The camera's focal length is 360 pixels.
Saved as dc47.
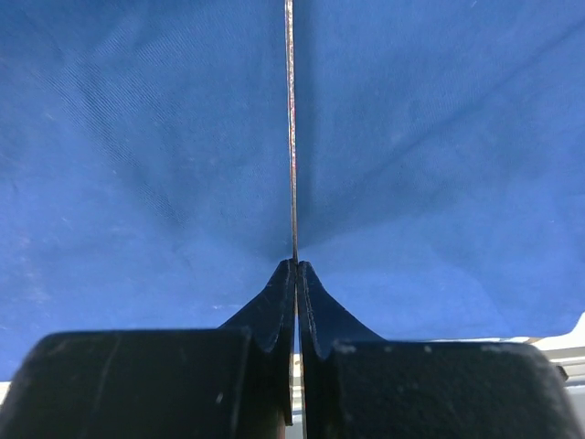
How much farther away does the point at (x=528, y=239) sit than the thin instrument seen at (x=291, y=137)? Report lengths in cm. Estimated 5.3 centimeters.
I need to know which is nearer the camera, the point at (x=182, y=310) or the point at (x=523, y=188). The point at (x=523, y=188), I think.
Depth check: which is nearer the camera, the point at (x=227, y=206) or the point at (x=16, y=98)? The point at (x=16, y=98) is in front.
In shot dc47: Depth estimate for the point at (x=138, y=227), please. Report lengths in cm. 14.4 centimeters or so.
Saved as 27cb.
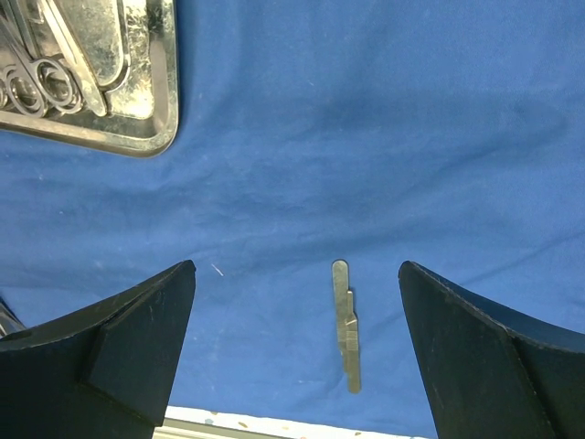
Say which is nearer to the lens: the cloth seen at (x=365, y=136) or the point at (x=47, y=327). The point at (x=47, y=327) is nearer the lens.
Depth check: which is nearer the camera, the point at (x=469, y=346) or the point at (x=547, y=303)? The nearer one is the point at (x=469, y=346).
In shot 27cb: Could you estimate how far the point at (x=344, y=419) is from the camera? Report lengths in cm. It's about 35.4 centimeters away.
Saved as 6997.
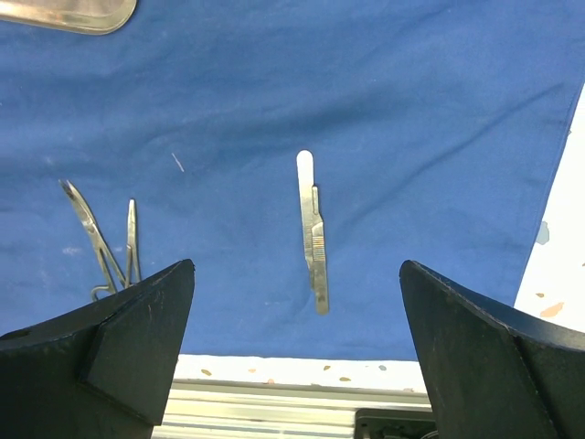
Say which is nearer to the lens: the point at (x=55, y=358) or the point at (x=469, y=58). The nearer one is the point at (x=55, y=358).
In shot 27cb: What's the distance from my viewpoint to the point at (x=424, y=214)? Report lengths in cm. Close to 21.6 centimeters.
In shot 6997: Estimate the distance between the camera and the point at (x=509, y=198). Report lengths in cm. It's about 25.8 centimeters away.
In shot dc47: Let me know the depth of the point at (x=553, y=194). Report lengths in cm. Roughly 15.1 centimeters.
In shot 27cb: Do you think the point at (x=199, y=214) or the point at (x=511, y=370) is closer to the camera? Closer: the point at (x=511, y=370)
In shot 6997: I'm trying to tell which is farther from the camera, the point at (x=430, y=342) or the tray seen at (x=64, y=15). The tray seen at (x=64, y=15), I'd say.
